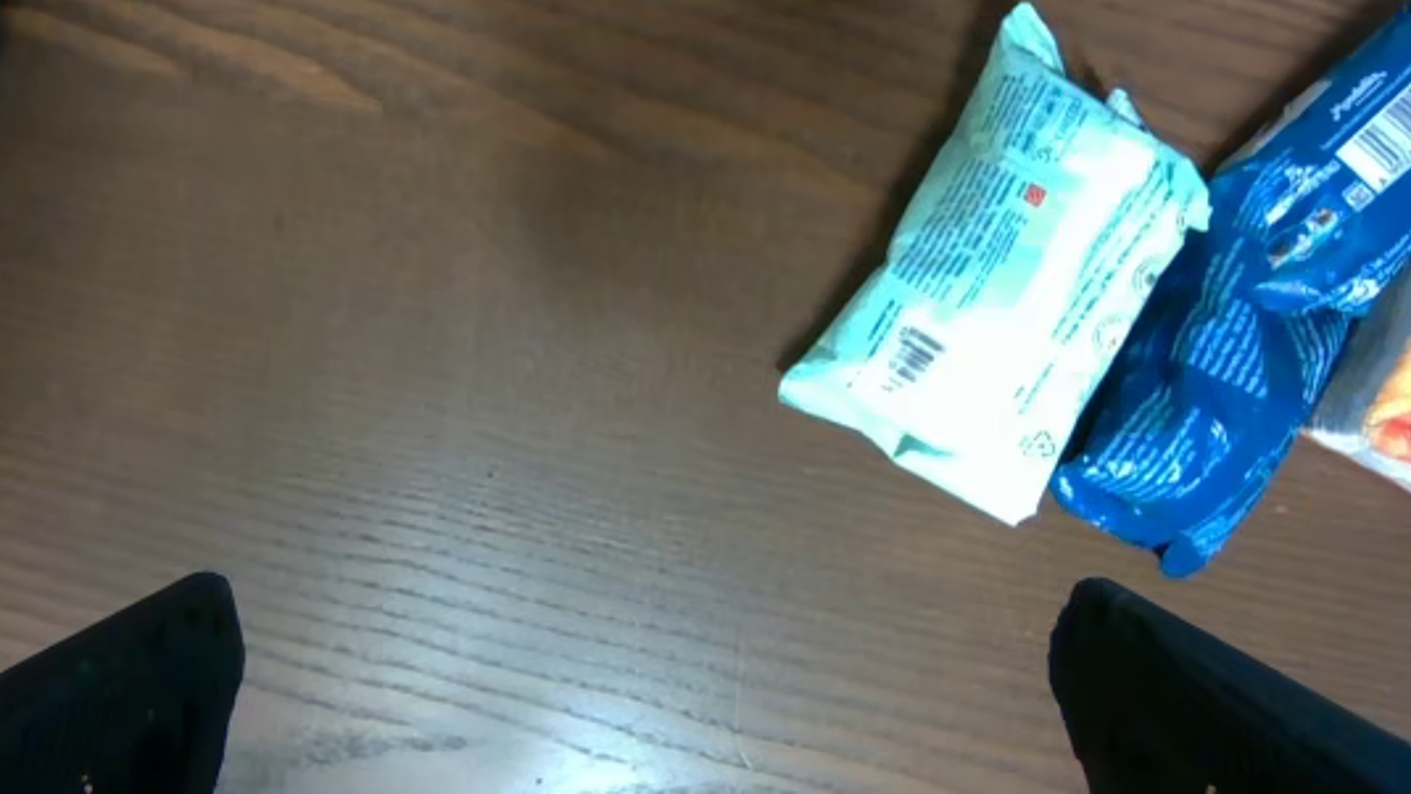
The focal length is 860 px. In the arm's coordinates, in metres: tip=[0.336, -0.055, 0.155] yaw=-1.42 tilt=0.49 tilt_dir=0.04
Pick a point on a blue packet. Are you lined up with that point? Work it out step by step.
Blue packet: at (1341, 185)
Spot straight below the gripper: (605, 449)
Gap right in the image ≈ 0.210 m
Gap up in the image ≈ 0.080 m
Image right, in the arm's axes = (cos(yaw), sin(yaw)) = (cos(-1.42), sin(-1.42)) = (0.150, -0.989)
Image up, in the arm's axes = (-sin(yaw), cos(yaw)) = (0.989, 0.150)
Move = gap right × image right + gap up × image up = 0.210 × (0.150, -0.989) + 0.080 × (0.989, 0.150) = (0.111, -0.196) m
New position = tip + move = (0.336, -0.055) + (0.111, -0.196) = (0.447, -0.251) m
Distance to move = √(0.111² + (-0.196)²) = 0.225 m
Lined up (within 0.02 m)? 0.225 ≥ 0.02, so no
